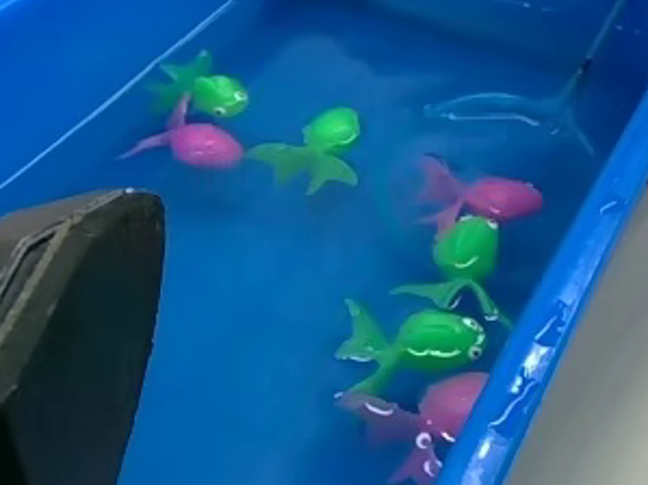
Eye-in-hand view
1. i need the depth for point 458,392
21.1 centimeters
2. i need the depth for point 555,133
29.5 centimeters
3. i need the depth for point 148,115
30.9 centimeters
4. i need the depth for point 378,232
26.2 centimeters
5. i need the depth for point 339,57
34.0 centimeters
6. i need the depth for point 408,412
21.5 centimeters
